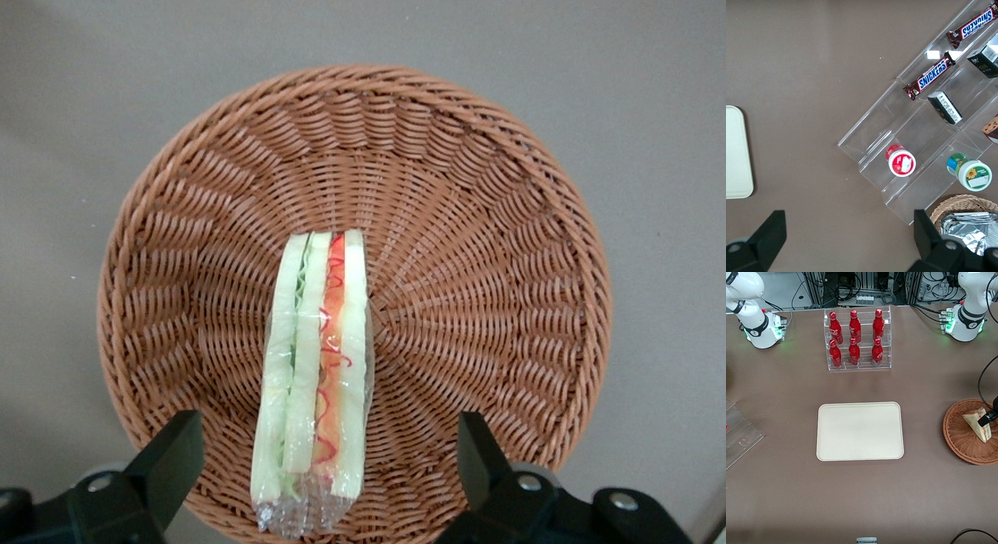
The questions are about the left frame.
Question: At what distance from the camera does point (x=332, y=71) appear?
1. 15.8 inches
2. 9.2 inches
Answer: 2. 9.2 inches

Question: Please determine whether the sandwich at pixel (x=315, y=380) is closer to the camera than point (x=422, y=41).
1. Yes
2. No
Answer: 1. Yes

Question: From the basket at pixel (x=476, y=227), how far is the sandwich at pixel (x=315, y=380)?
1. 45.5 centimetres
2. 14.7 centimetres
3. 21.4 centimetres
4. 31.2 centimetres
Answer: 2. 14.7 centimetres

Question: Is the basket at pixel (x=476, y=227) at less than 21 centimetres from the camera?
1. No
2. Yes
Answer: 1. No

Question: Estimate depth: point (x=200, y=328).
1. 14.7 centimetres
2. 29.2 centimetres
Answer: 2. 29.2 centimetres

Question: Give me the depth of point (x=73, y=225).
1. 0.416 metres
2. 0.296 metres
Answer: 2. 0.296 metres

